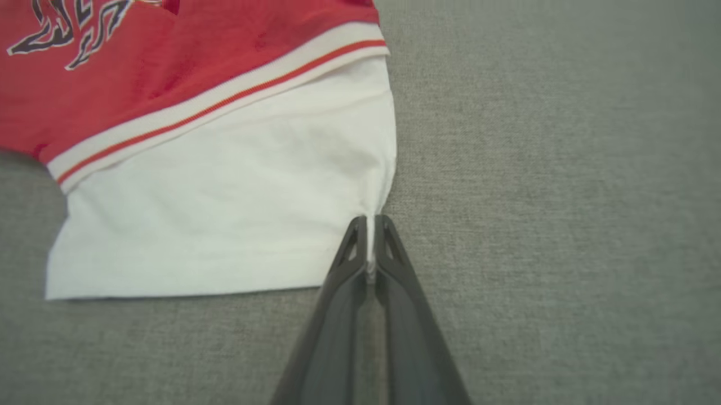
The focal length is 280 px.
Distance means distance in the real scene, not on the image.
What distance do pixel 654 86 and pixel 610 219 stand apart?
0.103m

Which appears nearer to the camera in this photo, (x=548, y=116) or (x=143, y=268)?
(x=143, y=268)

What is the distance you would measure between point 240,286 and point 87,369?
0.055 m

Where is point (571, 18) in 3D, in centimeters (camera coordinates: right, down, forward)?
(14.5, -12.6, 18.2)

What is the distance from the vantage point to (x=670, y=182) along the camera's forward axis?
4.35 inches

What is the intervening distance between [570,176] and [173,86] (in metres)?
0.185

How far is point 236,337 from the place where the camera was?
89mm

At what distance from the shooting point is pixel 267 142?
0.390 ft

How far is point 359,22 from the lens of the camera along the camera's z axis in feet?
0.441

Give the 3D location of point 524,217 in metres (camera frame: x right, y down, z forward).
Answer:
(0.063, 0.006, 0.104)

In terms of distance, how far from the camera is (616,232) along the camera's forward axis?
0.330 ft

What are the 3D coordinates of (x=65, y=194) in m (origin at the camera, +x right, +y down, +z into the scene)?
(-0.124, -0.003, 0.112)

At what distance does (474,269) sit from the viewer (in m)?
0.096

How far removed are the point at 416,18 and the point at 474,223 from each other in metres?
0.150

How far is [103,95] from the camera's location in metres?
0.128

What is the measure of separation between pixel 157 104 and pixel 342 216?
10.4cm

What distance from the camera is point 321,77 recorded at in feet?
0.440

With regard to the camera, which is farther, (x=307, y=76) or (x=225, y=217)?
(x=307, y=76)

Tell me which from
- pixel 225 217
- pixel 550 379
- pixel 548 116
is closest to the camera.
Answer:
pixel 550 379

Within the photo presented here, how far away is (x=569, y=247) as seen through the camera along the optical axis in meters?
0.098

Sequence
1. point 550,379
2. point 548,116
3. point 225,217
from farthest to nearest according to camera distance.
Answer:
1. point 548,116
2. point 225,217
3. point 550,379

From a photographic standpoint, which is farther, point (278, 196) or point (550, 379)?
point (278, 196)

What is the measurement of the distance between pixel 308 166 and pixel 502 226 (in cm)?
7.9
